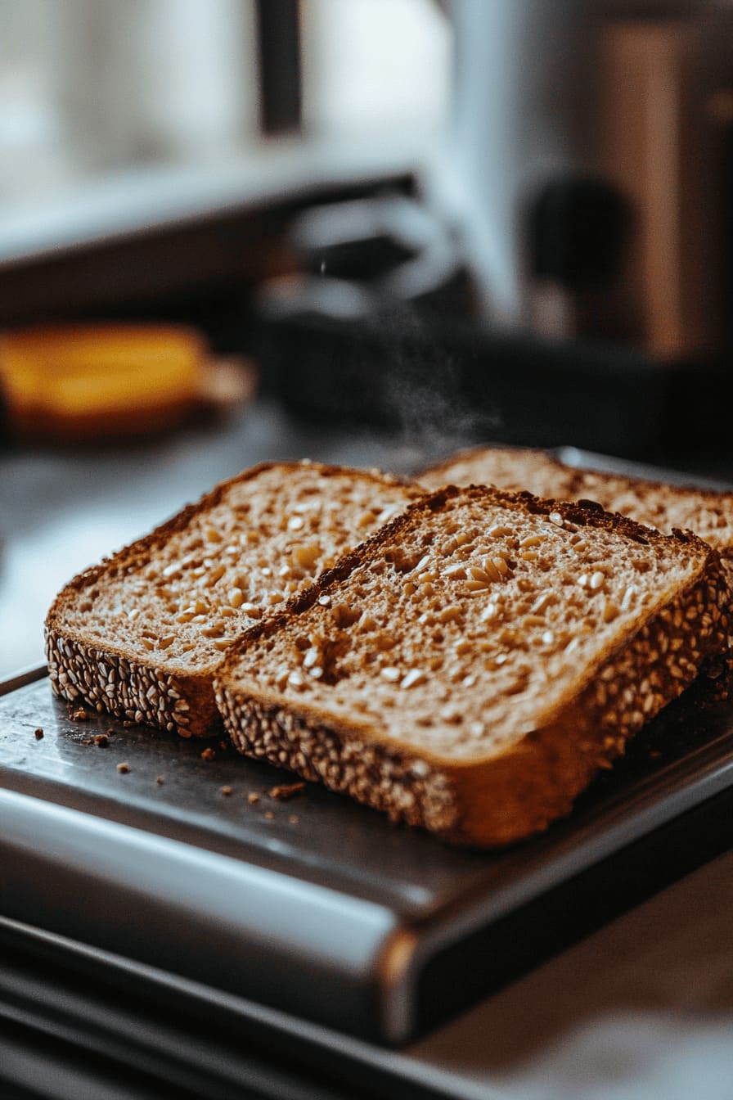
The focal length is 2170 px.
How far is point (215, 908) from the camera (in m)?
0.443
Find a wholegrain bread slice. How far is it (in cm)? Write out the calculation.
Position in the image: (204, 588)
Endpoints: (60, 693), (376, 472)
Apparent size = √((376 − 60)² + (693 − 472)²) = 386 px
Actual size ≈ 9.5 cm
Distance = focal length × actual size ÷ apparent size = 2170 × 9.5 ÷ 386 = 53.4 cm
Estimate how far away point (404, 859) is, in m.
0.441
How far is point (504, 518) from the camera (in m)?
0.516
